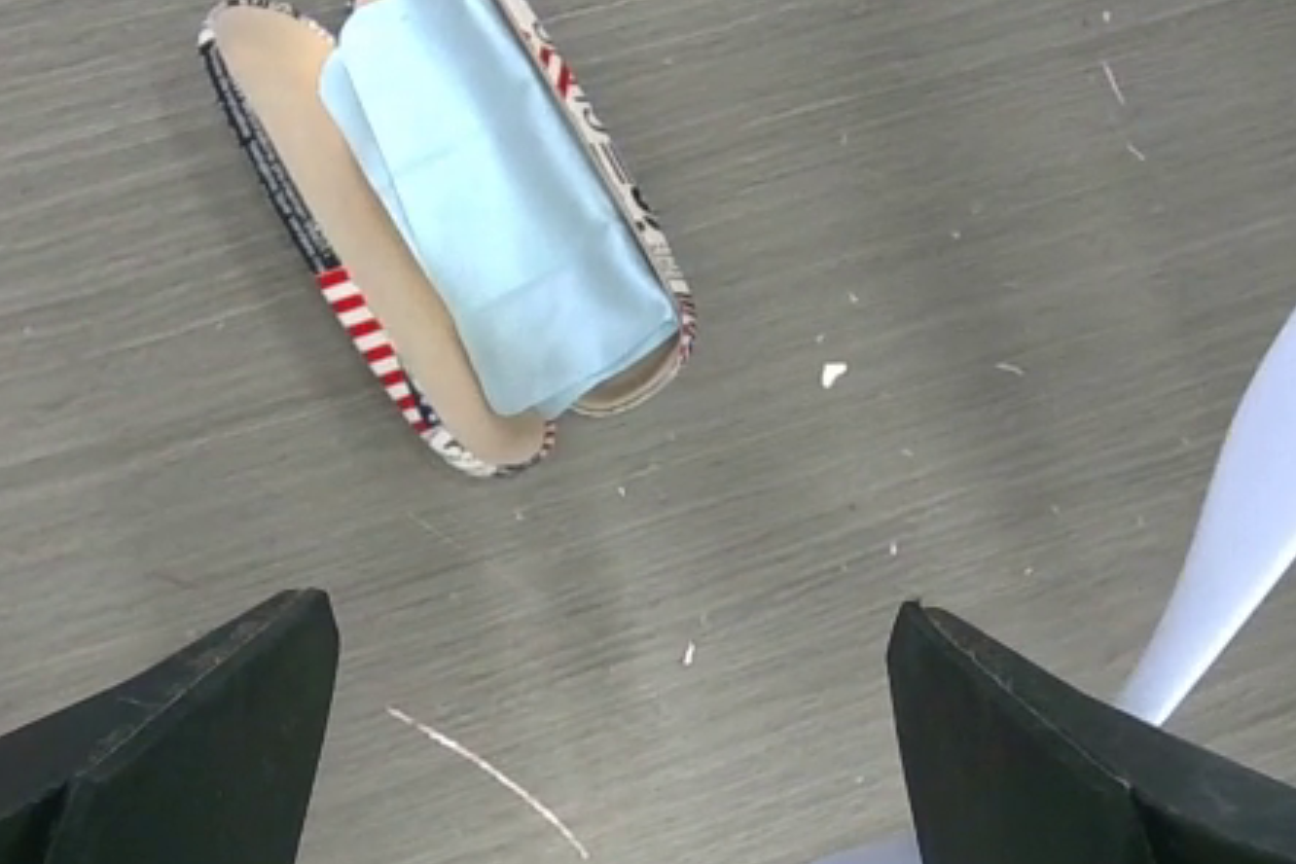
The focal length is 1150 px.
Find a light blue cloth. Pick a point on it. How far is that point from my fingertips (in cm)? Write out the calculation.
Where the fingertips would meet: pixel (608, 621), depth ≈ 14.9 cm
Light blue cloth: pixel (453, 124), depth ≈ 35.8 cm
Ahead = object depth − fingertip depth = 35.8 − 14.9 = 20.9 cm
Right of the fingertips ≈ -5.1 cm
Down from the fingertips ≈ -13.2 cm
Straight-line distance = √(ahead² + right² + down²) = √(20.9² + (-5.1)² + (-13.2)²) = 25.2 cm
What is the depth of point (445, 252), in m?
0.36
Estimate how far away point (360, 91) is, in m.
0.36
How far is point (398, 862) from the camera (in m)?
0.36
